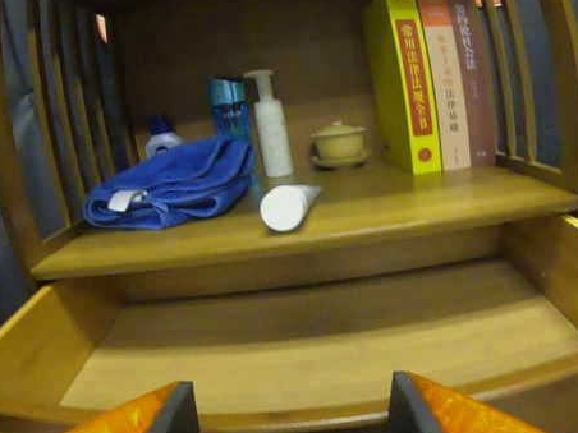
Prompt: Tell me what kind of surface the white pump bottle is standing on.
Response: It is standing on a brown wooden shelf.

Prompt: Is the camera more than 700 millimeters away from the spot at pixel (482, 265)?
Response: nope

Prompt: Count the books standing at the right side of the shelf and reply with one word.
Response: Three

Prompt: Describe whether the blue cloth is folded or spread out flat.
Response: The blue cloth is loosely folded into a bundle.

Prompt: Estimate the true distance between the open drawer at (330, 348) and the spot at pixel (114, 220). Answer in a sentence.
Response: It comes to 289 millimeters.

Prompt: Tell me how far into the scene the spot at pixel (114, 220) sits, measured from the camera. Tell me briefly.
Response: Maybe 457 millimeters.

Prompt: Out of the spot at pixel (101, 49) and the open drawer at (330, 348), which one is the farther away? Answer in a sentence.
Response: The spot at pixel (101, 49) sits farther back.

